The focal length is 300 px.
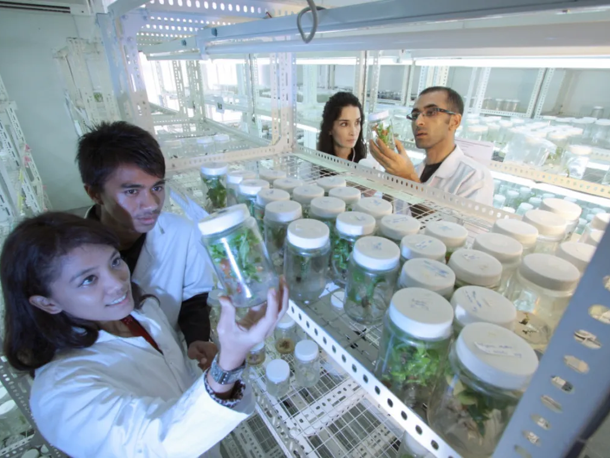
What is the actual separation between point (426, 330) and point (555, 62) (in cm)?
98

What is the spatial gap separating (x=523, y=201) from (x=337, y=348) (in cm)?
196

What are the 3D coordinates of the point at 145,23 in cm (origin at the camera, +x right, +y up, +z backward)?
(-57, 74, -110)

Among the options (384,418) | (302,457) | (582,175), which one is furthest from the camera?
(582,175)

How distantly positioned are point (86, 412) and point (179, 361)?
1.24 feet

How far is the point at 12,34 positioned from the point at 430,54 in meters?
4.89

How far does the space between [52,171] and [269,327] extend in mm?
5237

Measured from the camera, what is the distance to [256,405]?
104 cm

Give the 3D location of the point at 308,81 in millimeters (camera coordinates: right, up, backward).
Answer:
(48, 1824, -3735)

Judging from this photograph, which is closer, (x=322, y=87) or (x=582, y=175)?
(x=582, y=175)

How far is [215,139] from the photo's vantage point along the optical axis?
66.7 inches

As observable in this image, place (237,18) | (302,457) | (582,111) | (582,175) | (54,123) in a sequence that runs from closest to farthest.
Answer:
(302,457)
(237,18)
(582,175)
(582,111)
(54,123)

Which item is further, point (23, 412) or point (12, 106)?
point (12, 106)

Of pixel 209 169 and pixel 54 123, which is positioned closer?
pixel 209 169

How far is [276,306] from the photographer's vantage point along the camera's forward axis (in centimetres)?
54

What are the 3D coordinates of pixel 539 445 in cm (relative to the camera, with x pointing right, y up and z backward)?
(22, -20, -27)

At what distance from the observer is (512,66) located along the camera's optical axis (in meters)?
1.18

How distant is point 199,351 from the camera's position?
1.08m

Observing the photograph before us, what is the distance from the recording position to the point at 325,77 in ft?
17.5

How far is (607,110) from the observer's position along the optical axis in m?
2.63

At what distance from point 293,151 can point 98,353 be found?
1.13 metres

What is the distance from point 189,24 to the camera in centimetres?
129

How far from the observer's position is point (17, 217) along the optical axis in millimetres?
1956
